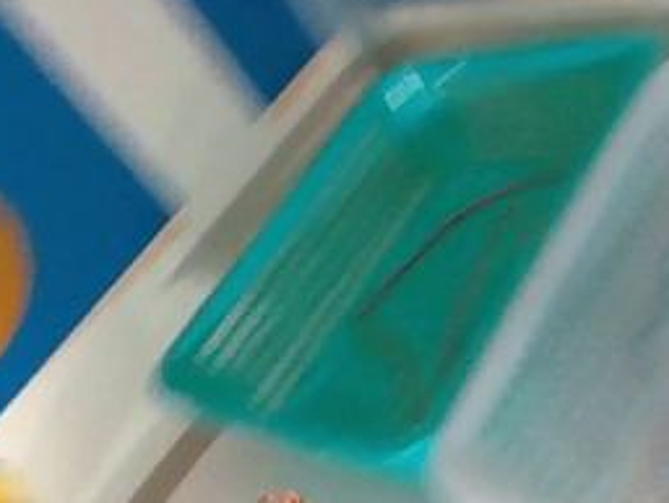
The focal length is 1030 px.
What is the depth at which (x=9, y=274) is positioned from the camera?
745 mm

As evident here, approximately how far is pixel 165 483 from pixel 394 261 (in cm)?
25.7

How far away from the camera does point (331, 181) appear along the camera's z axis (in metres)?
0.807

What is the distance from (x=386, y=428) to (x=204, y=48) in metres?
0.343

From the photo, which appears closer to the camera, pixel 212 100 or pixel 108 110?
pixel 108 110

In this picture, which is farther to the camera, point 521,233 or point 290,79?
point 290,79

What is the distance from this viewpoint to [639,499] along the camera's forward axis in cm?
55.6

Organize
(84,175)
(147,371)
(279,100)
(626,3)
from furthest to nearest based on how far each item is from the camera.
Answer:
(279,100)
(147,371)
(84,175)
(626,3)

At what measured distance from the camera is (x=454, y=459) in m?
0.513

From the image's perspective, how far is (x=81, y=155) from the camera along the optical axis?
0.771 meters

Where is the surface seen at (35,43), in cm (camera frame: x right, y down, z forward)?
(-21.9, -15.2, 74.0)

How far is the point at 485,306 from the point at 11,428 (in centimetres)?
36.4

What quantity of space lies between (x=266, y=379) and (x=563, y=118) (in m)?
0.294

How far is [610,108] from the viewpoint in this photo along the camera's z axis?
0.735m

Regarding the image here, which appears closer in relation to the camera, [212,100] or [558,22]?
[558,22]

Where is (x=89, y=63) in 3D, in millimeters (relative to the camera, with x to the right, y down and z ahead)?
(-185, -141, 768)

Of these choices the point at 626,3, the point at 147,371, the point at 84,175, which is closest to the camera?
the point at 626,3

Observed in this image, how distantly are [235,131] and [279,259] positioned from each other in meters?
0.140

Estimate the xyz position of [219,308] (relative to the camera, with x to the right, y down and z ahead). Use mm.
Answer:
(-84, 42, 742)

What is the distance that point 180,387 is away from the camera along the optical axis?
706 mm

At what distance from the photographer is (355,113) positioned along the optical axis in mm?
825

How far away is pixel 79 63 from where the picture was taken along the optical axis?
762mm

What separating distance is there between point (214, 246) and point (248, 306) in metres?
0.115
